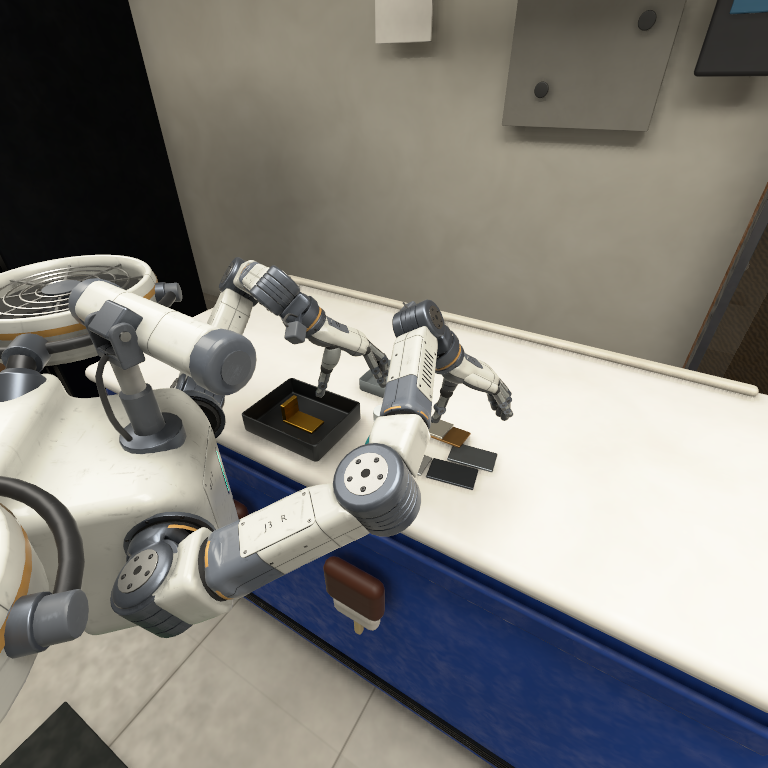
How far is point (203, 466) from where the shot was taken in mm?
611

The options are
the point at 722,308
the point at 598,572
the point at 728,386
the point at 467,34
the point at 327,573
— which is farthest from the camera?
the point at 467,34

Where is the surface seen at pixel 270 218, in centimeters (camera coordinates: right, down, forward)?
(-76.9, -112.1, 295.6)

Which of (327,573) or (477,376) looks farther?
(327,573)

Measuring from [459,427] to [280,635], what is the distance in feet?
3.547

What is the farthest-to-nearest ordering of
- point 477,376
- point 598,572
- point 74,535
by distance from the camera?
1. point 598,572
2. point 477,376
3. point 74,535

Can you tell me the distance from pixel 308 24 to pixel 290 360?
196.0cm

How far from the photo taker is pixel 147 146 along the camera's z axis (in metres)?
1.842

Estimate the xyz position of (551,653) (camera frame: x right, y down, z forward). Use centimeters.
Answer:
(31.4, 50.5, 81.8)

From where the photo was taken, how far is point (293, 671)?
1.451 metres

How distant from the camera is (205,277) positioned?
3.637m

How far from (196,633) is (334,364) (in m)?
1.355

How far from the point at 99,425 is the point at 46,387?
3.25 inches

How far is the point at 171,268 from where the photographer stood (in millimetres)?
2100

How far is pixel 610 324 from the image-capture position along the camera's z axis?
2.168 meters

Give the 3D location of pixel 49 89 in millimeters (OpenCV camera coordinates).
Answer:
(-1156, -1018, 1508)

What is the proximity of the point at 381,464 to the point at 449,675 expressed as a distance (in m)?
0.904

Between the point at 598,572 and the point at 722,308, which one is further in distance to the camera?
the point at 722,308

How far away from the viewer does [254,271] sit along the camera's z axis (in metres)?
0.760

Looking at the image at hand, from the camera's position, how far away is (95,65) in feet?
5.257

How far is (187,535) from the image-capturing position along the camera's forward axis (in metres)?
0.533

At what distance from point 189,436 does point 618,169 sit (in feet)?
6.600

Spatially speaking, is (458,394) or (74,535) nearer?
(74,535)
